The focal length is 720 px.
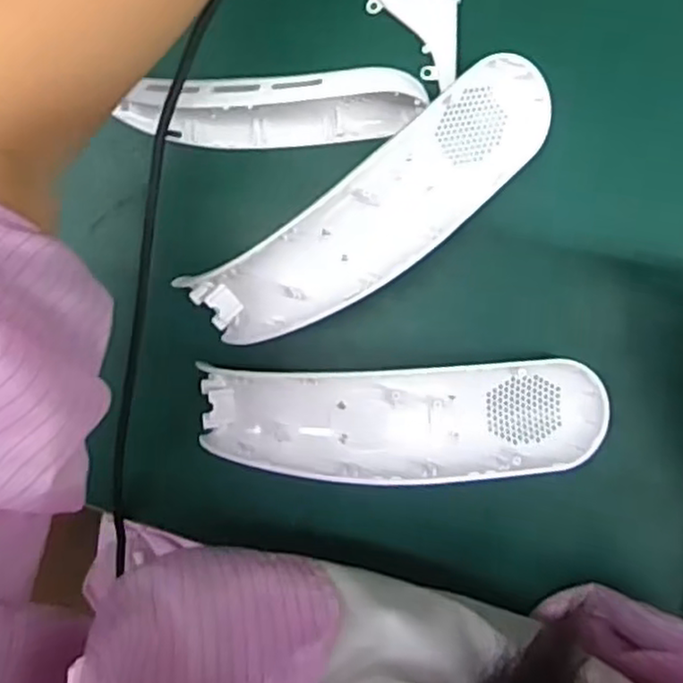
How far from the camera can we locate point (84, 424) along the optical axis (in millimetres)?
209

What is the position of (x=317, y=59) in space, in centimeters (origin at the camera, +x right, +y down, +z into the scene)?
(-1.2, -14.5, 36.0)

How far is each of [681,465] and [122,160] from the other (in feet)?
1.06

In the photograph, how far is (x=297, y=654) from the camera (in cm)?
24.4

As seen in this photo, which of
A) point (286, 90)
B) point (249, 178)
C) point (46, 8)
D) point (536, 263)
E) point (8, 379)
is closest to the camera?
point (8, 379)

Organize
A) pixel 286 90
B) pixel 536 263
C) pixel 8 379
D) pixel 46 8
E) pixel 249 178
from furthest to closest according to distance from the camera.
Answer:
pixel 249 178
pixel 536 263
pixel 286 90
pixel 46 8
pixel 8 379

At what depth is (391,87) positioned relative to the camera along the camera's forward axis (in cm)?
31.4

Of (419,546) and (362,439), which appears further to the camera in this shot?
(419,546)

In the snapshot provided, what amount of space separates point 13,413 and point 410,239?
0.20 m

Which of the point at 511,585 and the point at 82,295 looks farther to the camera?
the point at 511,585

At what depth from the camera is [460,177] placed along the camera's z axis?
0.34 meters

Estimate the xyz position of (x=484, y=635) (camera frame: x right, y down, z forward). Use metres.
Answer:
(0.059, 0.121, 0.302)

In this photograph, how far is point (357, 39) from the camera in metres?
0.35

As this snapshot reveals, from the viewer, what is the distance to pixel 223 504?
0.40 metres

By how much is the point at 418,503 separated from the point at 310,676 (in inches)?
6.00

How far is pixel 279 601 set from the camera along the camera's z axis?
28.0cm

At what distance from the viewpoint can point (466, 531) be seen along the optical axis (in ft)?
1.25

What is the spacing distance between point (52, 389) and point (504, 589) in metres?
0.27

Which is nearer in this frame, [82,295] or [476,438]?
[82,295]

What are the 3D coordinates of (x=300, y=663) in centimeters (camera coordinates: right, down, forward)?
(-1.3, 10.6, 24.3)

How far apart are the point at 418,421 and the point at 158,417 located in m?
0.14

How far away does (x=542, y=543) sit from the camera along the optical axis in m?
0.37

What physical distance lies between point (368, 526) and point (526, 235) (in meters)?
0.17
